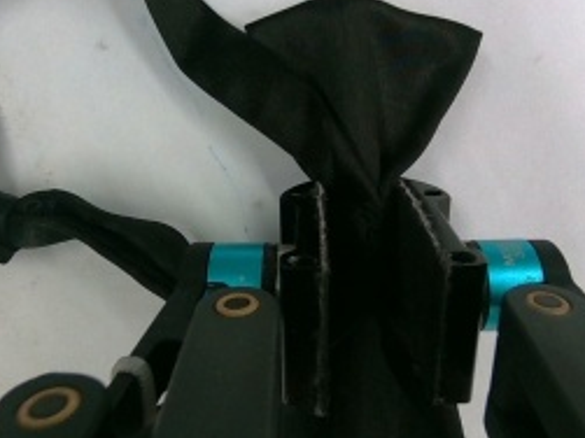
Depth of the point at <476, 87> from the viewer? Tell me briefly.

The z-distance from the camera to the point at <476, 87> is 11.0 centimeters.

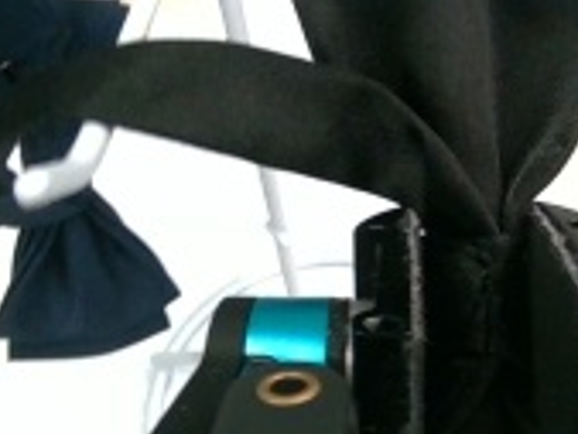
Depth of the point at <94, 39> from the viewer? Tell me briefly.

The z-distance from the camera to the point at <94, 39> is 21.5 centimeters.

